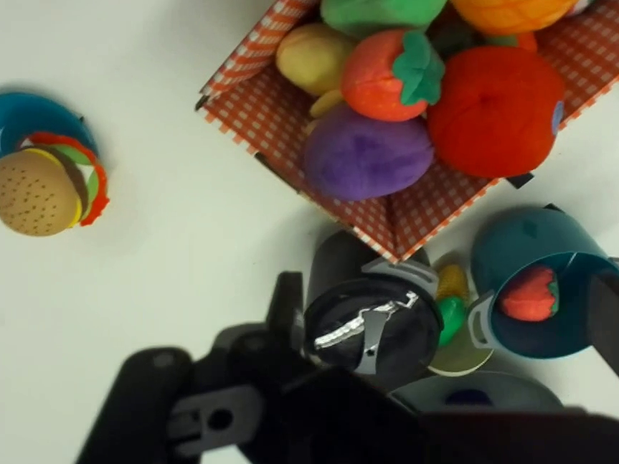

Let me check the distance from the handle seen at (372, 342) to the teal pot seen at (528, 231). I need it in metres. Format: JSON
{"result_m": 0.164}
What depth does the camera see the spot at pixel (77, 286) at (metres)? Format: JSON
{"result_m": 0.519}
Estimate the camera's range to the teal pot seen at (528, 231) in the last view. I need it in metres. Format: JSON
{"result_m": 0.437}
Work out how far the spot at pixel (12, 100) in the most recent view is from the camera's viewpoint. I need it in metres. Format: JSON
{"result_m": 0.419}
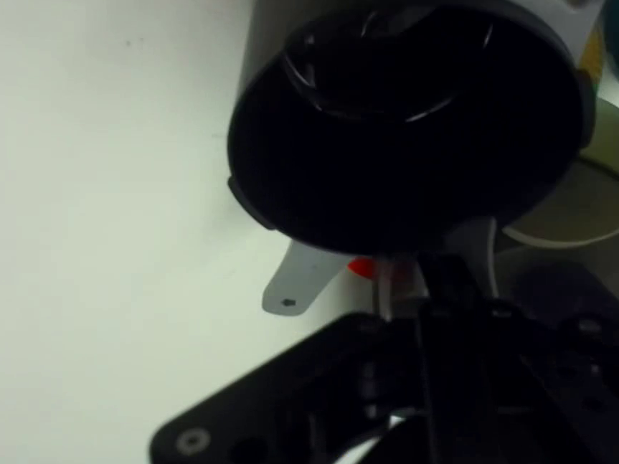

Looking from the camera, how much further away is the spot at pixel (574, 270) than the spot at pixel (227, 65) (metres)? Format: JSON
{"result_m": 0.076}
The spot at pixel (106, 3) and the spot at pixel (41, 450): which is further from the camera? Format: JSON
{"result": "spot at pixel (41, 450)"}
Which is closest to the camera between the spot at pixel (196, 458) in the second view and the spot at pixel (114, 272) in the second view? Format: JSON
{"result": "spot at pixel (196, 458) in the second view"}
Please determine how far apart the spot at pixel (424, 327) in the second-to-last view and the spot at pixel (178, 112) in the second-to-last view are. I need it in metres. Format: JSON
{"result_m": 0.259}
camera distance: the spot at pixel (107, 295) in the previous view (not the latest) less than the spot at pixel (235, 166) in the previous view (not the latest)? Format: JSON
{"result": false}
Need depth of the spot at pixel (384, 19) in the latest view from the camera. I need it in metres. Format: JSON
{"result_m": 0.219}
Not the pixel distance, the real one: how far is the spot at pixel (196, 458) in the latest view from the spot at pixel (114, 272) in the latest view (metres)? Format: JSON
{"result_m": 0.277}
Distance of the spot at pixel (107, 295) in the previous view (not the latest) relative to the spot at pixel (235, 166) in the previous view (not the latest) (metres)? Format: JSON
{"result_m": 0.192}
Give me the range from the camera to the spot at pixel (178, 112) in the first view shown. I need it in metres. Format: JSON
{"result_m": 0.427}
